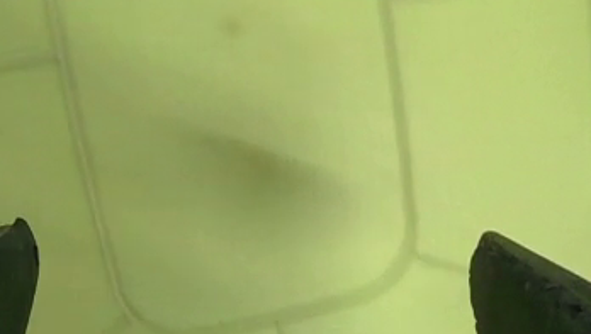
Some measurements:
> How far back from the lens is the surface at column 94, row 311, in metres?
0.19
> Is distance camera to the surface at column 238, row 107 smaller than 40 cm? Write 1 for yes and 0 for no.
1
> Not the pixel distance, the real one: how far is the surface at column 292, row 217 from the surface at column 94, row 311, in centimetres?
6
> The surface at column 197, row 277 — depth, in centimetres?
20
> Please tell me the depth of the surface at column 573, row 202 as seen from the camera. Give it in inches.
9
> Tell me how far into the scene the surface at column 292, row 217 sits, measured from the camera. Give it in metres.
0.20
